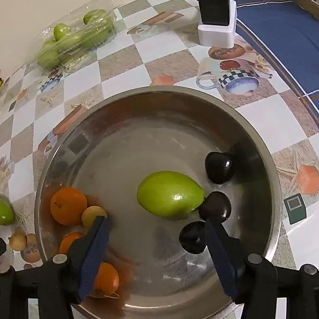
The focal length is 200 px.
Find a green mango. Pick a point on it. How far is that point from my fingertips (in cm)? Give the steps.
Where the fingertips would meet: pixel (156, 223), depth ≈ 12.9 cm
Green mango: pixel (170, 194), depth ≈ 15.2 cm
Ahead = object depth - fingertip depth = 15.2 - 12.9 = 2.3 cm
Right of the fingertips ≈ 1.1 cm
Down from the fingertips ≈ -1.7 cm
Total distance = sqrt(ahead^2 + right^2 + down^2) = sqrt(2.3^2 + 1.1^2 + (-1.7)^2) = 3.1 cm
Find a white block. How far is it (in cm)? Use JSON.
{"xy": [216, 36], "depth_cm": 21.5}
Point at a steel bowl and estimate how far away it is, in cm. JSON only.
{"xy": [260, 153], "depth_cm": 14.3}
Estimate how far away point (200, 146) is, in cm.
19.1
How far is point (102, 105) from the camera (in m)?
0.203
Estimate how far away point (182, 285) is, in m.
0.157
